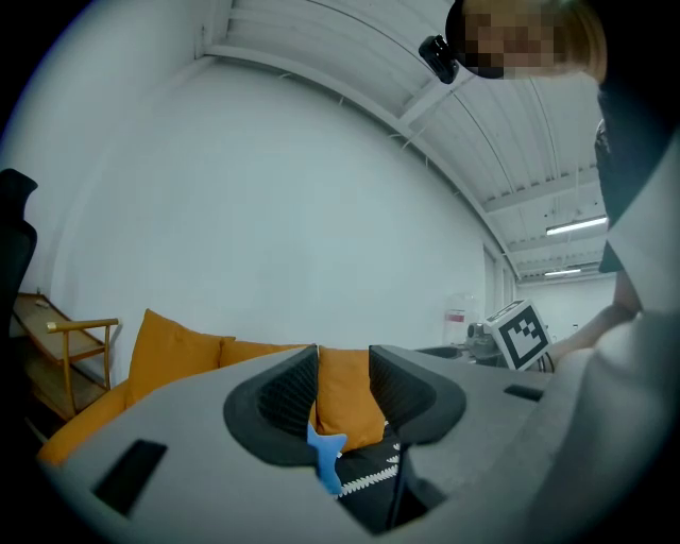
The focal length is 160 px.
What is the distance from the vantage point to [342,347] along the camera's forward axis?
778 millimetres

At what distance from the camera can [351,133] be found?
1060mm

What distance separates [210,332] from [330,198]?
2.928ft

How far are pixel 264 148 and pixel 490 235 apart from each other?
3.756 metres

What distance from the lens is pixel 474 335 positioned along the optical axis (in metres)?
0.175

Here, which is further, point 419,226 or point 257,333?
point 419,226

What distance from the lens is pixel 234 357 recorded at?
0.452 meters

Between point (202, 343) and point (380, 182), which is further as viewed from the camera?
point (380, 182)

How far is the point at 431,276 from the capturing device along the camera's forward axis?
123.8 cm

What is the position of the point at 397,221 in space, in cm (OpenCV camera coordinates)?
(40.0, -34.3, 113.0)

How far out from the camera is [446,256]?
141.3 centimetres

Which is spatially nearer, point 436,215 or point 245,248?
point 245,248

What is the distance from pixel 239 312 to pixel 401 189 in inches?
54.63

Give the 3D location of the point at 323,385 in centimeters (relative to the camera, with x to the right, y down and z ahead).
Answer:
(-8.4, 48.7, 57.5)

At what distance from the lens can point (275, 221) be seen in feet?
2.359

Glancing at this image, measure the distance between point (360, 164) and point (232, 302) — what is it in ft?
3.839

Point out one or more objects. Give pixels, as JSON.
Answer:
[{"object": "star", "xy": [324, 451]}]

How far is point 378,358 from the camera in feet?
0.319
